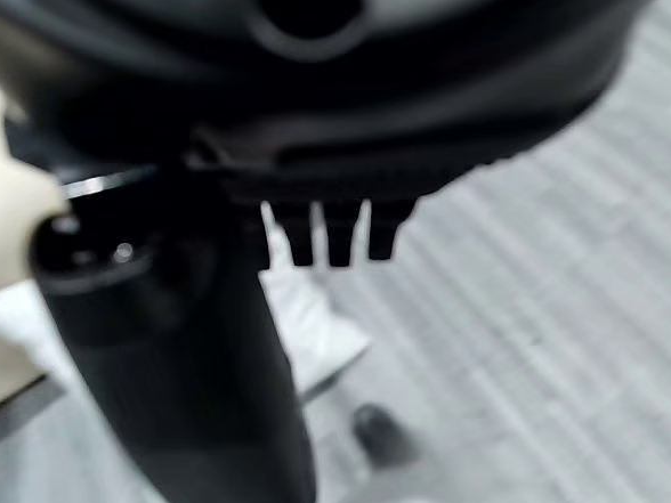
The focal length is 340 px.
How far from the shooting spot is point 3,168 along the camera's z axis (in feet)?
1.179

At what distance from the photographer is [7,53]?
4.2 cm

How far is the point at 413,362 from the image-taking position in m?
0.597

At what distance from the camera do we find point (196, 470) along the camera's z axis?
0.068 meters

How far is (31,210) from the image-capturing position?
37.6 cm

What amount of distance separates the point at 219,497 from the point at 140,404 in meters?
0.033

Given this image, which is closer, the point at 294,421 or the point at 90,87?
the point at 90,87

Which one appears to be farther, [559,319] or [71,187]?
[559,319]

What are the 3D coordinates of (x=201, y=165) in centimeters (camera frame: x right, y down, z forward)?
(-2.2, -1.4, 5.7)

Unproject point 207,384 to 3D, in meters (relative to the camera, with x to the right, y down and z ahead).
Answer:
(-0.023, 0.024, 0.062)

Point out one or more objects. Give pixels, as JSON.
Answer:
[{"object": "white cushion", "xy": [314, 322]}]

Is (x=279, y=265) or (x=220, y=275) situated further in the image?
(x=279, y=265)

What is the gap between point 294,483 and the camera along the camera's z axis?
3.22 inches

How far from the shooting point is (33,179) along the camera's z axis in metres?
0.365

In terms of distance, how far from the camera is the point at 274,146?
55 millimetres

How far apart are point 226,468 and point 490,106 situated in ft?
0.271

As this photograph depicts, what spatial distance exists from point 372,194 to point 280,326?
508 mm

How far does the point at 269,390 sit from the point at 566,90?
0.247 feet
